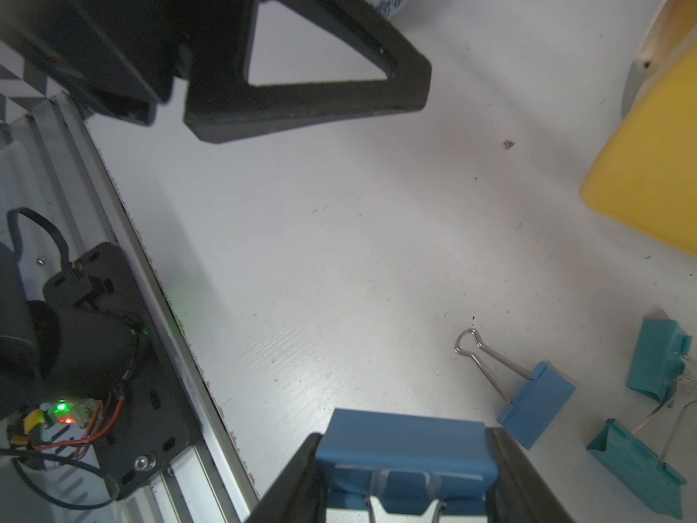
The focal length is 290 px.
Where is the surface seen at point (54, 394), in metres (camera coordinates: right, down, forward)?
(-0.184, 0.079, 0.208)

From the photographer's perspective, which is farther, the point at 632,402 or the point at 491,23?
the point at 491,23

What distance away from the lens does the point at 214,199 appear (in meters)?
0.299

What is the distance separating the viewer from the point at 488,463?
0.224 ft

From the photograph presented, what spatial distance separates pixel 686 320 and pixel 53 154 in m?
0.604

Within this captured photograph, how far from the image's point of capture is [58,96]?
39.1 centimetres

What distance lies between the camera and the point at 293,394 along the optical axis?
228 mm

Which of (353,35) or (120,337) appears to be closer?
(353,35)

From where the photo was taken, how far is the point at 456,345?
8.29 inches

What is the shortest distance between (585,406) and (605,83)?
0.874 ft

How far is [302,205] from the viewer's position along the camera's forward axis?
276 millimetres

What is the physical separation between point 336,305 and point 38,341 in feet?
0.592

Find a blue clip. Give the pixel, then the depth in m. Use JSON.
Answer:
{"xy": [404, 441], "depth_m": 0.075}

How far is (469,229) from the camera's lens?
23.5cm

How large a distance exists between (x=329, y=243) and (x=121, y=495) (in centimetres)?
22.4

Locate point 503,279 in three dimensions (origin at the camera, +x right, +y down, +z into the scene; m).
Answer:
(0.124, 0.013, 0.217)

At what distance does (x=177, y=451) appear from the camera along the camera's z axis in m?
0.222

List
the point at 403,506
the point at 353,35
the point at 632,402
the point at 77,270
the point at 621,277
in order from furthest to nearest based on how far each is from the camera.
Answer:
the point at 77,270 > the point at 621,277 > the point at 632,402 > the point at 353,35 > the point at 403,506
